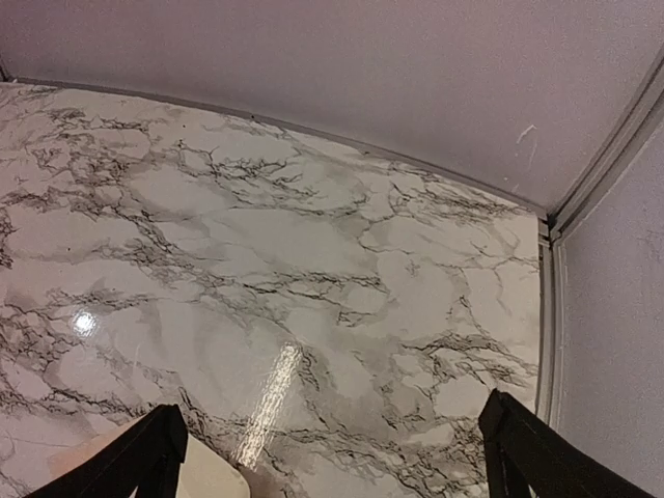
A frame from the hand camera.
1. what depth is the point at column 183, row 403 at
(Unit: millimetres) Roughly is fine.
Approximately 250 mm.
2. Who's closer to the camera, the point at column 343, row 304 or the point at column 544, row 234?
The point at column 343, row 304.
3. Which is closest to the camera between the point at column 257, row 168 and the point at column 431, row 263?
The point at column 431, row 263.
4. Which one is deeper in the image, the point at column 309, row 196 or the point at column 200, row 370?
The point at column 309, row 196.
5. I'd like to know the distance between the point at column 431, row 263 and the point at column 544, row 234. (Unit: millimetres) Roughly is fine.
Approximately 186 mm.
